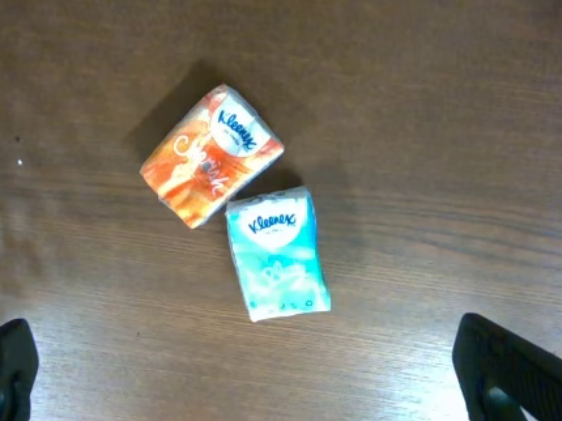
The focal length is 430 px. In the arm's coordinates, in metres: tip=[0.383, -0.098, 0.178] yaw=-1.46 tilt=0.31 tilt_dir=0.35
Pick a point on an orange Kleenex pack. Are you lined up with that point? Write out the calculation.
Orange Kleenex pack: at (218, 148)
Where the gripper would land: (267, 205)
Offset right in the picture ~ -0.029 m
Offset up in the picture ~ 0.033 m
Picture right, in the arm's axes = (cos(yaw), sin(yaw)) = (cos(-1.46), sin(-1.46)) = (0.111, -0.994)
Picture up, in the arm's axes = (-sin(yaw), cos(yaw)) = (0.994, 0.111)
Move = offset right * picture right + offset up * picture up = -0.029 * (0.111, -0.994) + 0.033 * (0.994, 0.111) = (0.030, 0.032) m
Goal = tip + move = (0.383, -0.098) + (0.030, 0.032) = (0.413, -0.066) m
Distance to move = sqrt(0.030**2 + 0.032**2) = 0.044 m
Lined up (within 0.02 m)? 0.044 >= 0.02, so no
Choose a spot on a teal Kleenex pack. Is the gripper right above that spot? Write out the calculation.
Teal Kleenex pack: at (271, 220)
Where the gripper would land: (267, 205)
Offset right in the picture ~ 0.002 m
Offset up in the picture ~ -0.008 m
Picture right, in the arm's axes = (cos(yaw), sin(yaw)) = (cos(-1.46), sin(-1.46)) = (0.111, -0.994)
Picture up, in the arm's axes = (-sin(yaw), cos(yaw)) = (0.994, 0.111)
Move = offset right * picture right + offset up * picture up = 0.002 * (0.111, -0.994) + (-0.008) * (0.994, 0.111) = (-0.008, -0.003) m
Goal = tip + move = (0.383, -0.098) + (-0.008, -0.003) = (0.375, -0.101) m
Distance to move = sqrt((-0.008)**2 + (-0.003)**2) = 0.009 m
Lined up (within 0.02 m)? 0.009 < 0.02, so yes
